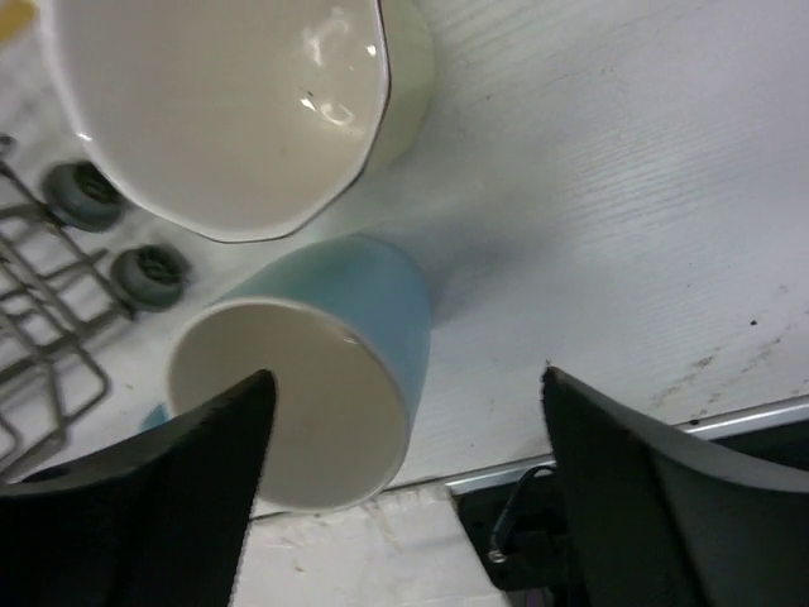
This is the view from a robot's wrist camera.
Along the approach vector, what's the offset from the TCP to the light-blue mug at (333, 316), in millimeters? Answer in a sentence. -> The forward offset of the light-blue mug at (333, 316) from the gripper's fingertips along the gripper's axis is 7 millimeters.
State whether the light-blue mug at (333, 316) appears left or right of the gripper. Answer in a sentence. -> With respect to the fingers, the light-blue mug at (333, 316) is located on the left.
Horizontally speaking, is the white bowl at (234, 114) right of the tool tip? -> No
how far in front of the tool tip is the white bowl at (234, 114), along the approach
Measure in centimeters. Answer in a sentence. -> For the fingertips to be even with the white bowl at (234, 114), the arm must advance 7.6 centimeters.
